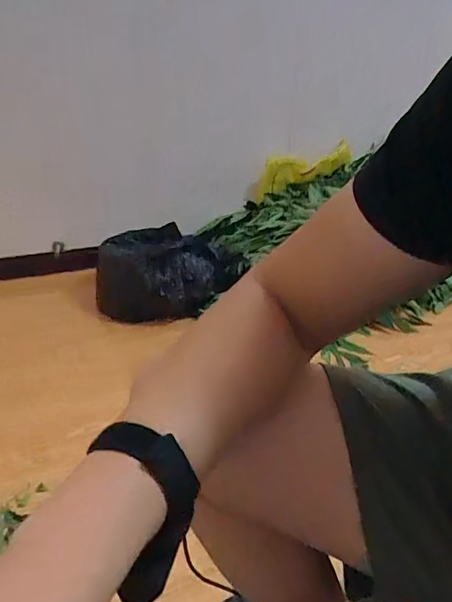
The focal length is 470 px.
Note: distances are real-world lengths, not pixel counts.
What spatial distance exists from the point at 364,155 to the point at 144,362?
1.324 m

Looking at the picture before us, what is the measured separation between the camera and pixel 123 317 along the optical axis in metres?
1.345

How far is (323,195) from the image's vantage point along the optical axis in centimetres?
163.7

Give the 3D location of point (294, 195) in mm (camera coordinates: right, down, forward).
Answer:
(245, -374, 1661)

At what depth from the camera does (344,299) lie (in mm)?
377

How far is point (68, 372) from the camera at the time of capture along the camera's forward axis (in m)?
1.219

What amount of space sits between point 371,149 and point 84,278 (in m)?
1.288

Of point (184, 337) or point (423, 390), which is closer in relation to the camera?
point (184, 337)

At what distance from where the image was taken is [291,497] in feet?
1.272

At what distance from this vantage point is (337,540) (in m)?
0.398

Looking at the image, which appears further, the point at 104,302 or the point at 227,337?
the point at 104,302

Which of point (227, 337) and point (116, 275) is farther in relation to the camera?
point (116, 275)

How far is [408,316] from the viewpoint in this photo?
1.241ft

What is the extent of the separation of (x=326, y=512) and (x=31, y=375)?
3.198 feet

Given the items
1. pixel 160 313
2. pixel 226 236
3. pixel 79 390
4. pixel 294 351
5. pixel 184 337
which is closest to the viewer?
pixel 184 337

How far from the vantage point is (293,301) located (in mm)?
375

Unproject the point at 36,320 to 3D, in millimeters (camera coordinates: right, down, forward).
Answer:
(-522, 55, 1286)

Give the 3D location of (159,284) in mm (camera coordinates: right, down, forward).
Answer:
(-186, -46, 1311)

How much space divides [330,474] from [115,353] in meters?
0.970

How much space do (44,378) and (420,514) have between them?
101.1 centimetres

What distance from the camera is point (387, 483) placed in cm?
39.1

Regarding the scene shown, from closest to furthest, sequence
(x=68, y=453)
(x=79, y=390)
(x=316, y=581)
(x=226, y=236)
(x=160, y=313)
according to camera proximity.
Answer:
(x=316, y=581) < (x=68, y=453) < (x=79, y=390) < (x=160, y=313) < (x=226, y=236)

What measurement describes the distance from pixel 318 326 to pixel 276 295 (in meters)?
0.044
